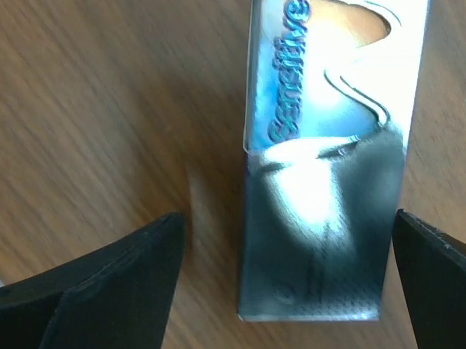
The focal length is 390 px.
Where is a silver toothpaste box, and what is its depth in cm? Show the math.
Pixel: (323, 127)
Endpoints: (245, 112), (409, 131)
Apparent size = √((409 − 245)² + (131 − 112)²) = 165 px
True size ≈ 4.8 cm
Distance from the camera = focal length × true size / apparent size = 390 × 4.8 / 165 = 11.3 cm
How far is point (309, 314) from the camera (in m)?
0.127
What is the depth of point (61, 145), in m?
0.146
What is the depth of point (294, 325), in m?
0.174
